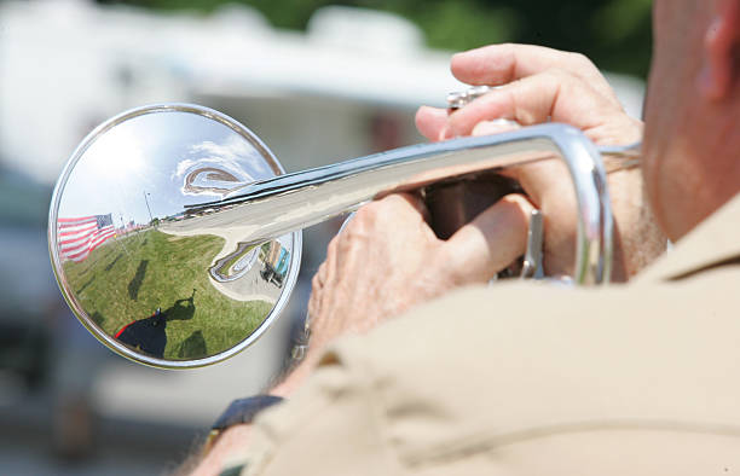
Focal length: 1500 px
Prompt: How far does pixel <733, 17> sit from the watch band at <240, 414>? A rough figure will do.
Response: 0.33 m

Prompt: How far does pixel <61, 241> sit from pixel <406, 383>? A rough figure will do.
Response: 0.34 m

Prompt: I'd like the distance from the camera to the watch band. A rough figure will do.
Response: 0.82 m

